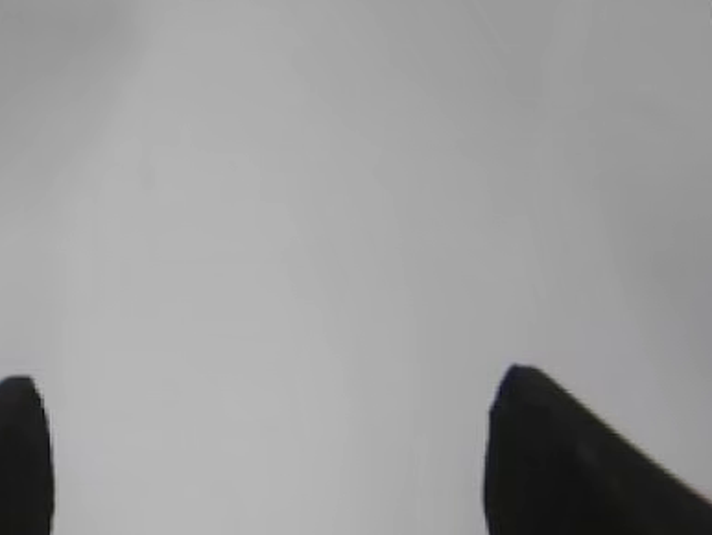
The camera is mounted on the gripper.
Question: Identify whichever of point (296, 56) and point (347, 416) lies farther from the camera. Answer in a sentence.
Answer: I'd go with point (296, 56).

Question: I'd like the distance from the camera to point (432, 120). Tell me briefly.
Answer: Looks like 42.2 cm.

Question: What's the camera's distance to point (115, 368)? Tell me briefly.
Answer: Estimated at 32.8 cm.

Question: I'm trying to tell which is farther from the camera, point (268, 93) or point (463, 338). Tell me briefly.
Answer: Looks like point (268, 93).

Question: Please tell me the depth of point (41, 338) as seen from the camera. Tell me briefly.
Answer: Roughly 33.0 cm.

